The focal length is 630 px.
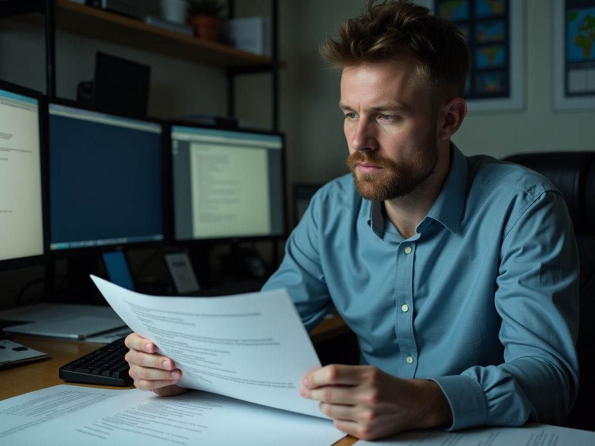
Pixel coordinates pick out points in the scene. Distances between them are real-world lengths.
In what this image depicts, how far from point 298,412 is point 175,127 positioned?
117cm

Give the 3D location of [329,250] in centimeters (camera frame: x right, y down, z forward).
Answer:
(7, 6, 132)

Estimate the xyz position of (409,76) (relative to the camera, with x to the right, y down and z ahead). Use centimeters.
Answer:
(21, -27, 115)

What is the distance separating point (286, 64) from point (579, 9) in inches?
45.0

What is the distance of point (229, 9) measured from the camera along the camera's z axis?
8.42ft

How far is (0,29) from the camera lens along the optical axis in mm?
1699

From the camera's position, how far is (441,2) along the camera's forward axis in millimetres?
2357

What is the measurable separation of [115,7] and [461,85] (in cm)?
103

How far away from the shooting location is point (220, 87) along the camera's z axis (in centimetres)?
251

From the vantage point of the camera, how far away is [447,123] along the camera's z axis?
4.10 feet

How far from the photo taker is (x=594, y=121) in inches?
82.7

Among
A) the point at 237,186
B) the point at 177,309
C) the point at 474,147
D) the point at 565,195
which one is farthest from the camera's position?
the point at 474,147

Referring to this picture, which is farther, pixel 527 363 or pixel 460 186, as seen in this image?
pixel 460 186

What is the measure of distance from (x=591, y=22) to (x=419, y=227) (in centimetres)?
136

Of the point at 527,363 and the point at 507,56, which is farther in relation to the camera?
the point at 507,56

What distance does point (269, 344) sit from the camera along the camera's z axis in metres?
0.73

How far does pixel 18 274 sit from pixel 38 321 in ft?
1.32

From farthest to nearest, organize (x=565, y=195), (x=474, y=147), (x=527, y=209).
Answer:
(x=474, y=147) → (x=565, y=195) → (x=527, y=209)

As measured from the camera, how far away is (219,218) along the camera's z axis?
6.33ft

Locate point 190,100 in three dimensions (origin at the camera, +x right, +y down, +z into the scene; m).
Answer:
(-0.40, -0.45, 2.36)

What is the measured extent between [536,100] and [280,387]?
177cm

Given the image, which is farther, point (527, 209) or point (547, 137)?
point (547, 137)

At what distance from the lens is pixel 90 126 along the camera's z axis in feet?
5.14
